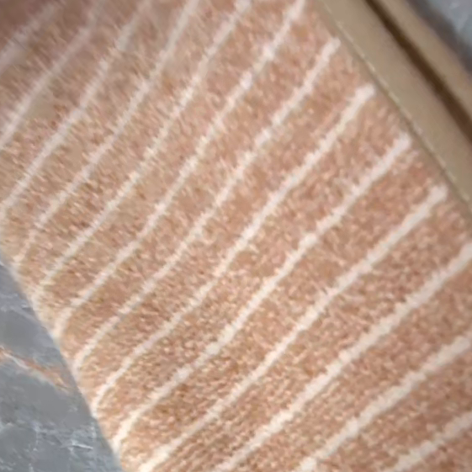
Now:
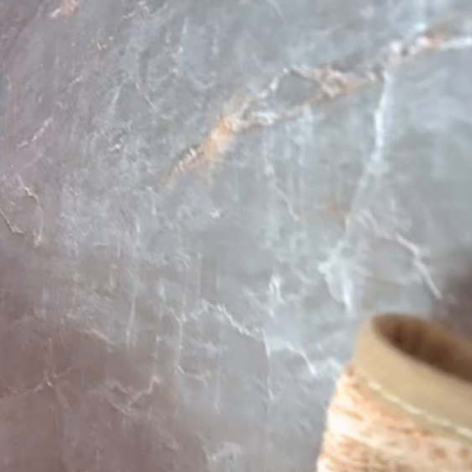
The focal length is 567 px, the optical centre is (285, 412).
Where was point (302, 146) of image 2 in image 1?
out of view
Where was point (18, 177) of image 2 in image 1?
out of view
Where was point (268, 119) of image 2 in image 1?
out of view
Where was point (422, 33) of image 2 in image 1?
out of view
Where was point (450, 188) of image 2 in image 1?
out of view
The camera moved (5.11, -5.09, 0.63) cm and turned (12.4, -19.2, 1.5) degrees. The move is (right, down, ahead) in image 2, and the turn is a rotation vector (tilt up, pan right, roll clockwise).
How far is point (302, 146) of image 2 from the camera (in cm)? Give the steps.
In image 1: out of view, so can't triangulate
Depth by eye ≈ 13.7 cm
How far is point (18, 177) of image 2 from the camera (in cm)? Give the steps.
In image 1: out of view, so can't triangulate
Depth by eye ≈ 31.9 cm
